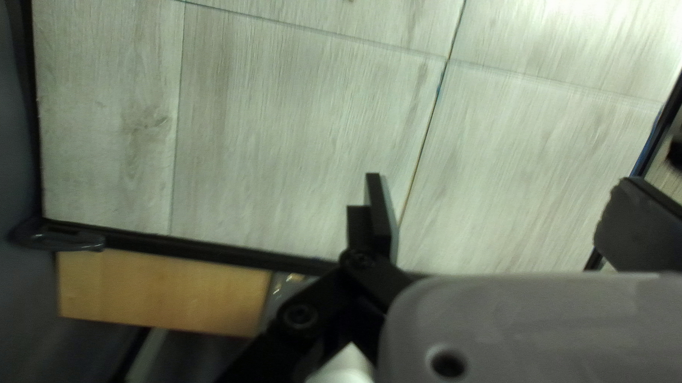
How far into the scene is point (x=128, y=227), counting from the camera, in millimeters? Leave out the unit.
511
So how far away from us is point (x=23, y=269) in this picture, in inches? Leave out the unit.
18.6
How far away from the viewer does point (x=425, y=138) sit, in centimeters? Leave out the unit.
49.7
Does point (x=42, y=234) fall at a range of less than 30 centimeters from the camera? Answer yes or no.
no
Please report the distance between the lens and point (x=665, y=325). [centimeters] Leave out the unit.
7.0
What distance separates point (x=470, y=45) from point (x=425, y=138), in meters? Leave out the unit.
0.121
